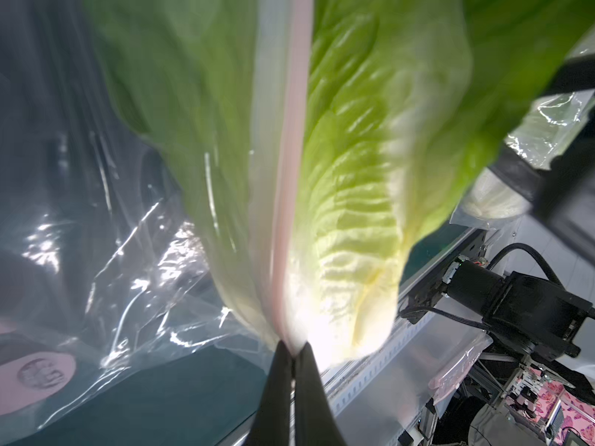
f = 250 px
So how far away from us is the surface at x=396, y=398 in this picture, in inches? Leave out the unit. 20.2
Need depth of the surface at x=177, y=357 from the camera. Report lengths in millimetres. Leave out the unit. 178
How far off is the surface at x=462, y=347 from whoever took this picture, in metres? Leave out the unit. 0.687
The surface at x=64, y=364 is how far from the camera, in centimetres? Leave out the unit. 13.5
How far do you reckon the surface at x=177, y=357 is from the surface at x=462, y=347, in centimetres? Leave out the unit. 76.5
